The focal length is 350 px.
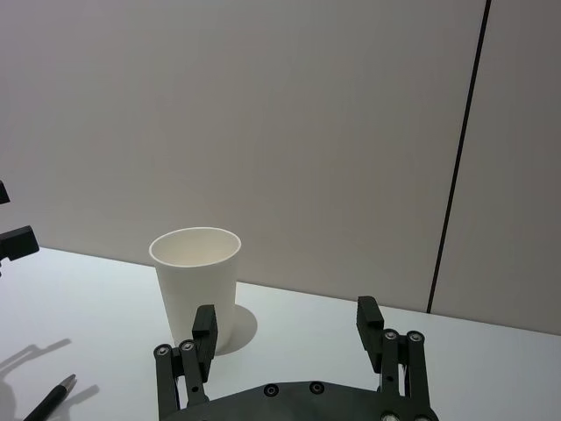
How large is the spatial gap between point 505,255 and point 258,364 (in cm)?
28.2

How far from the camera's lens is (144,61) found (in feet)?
1.371

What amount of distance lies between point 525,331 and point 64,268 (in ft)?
1.993

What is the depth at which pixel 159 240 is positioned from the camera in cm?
34.7

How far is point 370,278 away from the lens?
41.8 cm

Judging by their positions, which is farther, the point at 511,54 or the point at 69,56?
the point at 69,56

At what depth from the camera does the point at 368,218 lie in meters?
0.395

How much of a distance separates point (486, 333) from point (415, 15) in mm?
339

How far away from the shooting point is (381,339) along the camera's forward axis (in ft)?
0.462

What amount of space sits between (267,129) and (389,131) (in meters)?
0.134

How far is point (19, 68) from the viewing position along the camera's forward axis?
47.1 cm

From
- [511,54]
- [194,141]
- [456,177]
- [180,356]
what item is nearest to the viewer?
[180,356]

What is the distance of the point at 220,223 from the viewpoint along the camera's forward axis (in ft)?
1.505

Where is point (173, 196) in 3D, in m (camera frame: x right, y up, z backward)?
(-0.143, 0.020, -0.467)

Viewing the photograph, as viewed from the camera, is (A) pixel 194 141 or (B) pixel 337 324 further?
(A) pixel 194 141

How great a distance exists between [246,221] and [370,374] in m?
0.226

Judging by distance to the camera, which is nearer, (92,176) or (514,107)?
(514,107)

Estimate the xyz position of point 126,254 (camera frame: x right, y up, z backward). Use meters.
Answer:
(-0.232, -0.067, -0.524)

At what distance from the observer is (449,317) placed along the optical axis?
40.3cm

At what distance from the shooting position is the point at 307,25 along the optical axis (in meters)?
0.351

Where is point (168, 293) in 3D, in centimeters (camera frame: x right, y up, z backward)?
(-10.3, -7.7, -32.3)

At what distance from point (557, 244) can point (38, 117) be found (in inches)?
26.08

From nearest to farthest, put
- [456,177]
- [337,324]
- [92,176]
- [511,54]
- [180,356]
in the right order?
[180,356] → [511,54] → [456,177] → [337,324] → [92,176]
